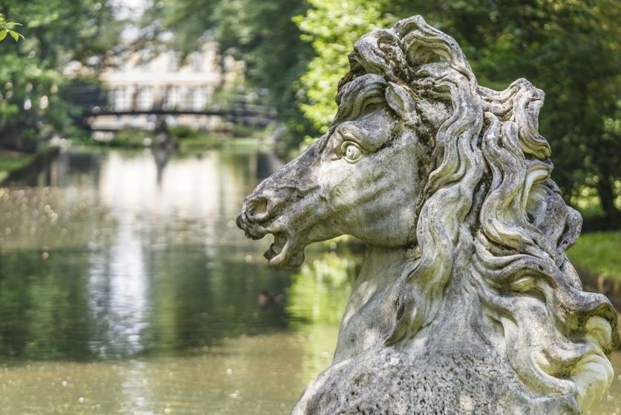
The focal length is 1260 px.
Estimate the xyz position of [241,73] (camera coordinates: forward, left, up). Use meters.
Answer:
(74.28, 4.05, 7.85)

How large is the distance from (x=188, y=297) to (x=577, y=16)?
8.31 m

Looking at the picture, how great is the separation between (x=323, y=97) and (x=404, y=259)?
578 inches

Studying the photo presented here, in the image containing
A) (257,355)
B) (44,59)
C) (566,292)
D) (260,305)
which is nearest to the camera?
(566,292)

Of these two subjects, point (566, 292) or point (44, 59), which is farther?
point (44, 59)

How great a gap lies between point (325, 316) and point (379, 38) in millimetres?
9675

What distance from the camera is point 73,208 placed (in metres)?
27.0

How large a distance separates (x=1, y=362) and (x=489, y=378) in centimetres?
802

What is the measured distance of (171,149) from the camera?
72.0 meters

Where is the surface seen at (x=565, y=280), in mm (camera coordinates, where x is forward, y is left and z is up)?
(3288, -665, -189)

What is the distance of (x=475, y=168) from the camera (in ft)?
11.0

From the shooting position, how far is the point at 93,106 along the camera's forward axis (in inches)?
2887

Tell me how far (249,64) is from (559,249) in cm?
5834

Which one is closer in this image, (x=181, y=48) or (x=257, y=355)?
(x=257, y=355)

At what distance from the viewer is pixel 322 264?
58.4 ft

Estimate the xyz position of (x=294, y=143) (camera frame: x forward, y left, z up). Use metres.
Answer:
(39.10, 0.48, 1.97)

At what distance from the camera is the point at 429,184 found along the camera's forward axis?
3.40 metres

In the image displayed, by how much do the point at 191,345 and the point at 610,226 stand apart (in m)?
10.5

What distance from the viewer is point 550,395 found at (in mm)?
3221

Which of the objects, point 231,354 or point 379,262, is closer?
point 379,262

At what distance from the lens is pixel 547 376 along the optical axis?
10.6ft

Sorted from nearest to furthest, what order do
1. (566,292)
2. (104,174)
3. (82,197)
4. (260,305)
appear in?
(566,292) < (260,305) < (82,197) < (104,174)

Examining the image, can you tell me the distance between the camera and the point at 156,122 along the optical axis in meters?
79.5
